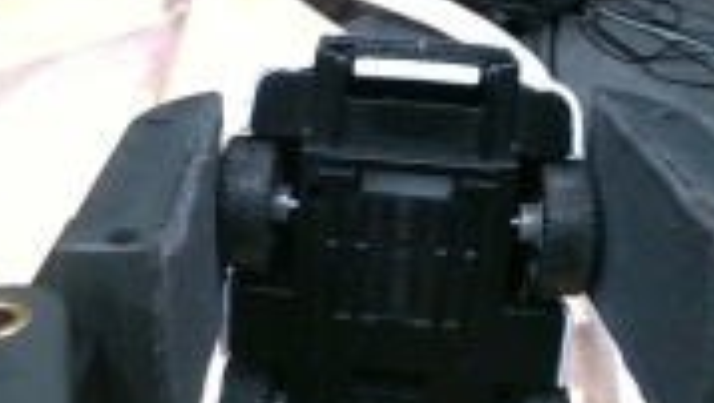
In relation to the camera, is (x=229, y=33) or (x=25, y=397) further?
(x=229, y=33)

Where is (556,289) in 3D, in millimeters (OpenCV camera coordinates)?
(22, 9, 99)

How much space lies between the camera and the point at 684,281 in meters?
0.08

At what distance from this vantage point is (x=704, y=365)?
0.249 ft

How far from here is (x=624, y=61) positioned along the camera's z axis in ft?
6.10

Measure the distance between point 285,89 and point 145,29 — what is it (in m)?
0.22

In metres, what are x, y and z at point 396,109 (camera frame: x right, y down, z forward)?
(0.004, -0.010, 0.098)

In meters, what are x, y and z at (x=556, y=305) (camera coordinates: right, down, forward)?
(0.023, 0.012, 0.101)

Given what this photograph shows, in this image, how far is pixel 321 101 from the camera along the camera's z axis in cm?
9.8

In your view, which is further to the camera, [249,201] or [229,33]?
[229,33]

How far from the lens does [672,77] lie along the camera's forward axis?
1.84 m

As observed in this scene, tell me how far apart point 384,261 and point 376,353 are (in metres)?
0.01

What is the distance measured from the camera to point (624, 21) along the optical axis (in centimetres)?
198.9

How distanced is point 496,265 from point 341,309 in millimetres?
18

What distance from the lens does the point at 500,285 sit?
9.9cm

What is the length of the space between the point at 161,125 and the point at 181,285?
0.02 m

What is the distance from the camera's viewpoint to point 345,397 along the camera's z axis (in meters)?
0.10

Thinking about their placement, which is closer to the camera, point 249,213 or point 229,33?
point 249,213

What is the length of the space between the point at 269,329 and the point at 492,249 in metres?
0.03

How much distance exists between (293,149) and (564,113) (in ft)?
0.10

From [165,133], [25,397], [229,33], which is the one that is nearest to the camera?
[25,397]

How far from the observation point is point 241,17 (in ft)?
2.01

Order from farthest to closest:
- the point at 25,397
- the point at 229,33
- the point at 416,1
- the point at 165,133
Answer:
1. the point at 229,33
2. the point at 416,1
3. the point at 165,133
4. the point at 25,397
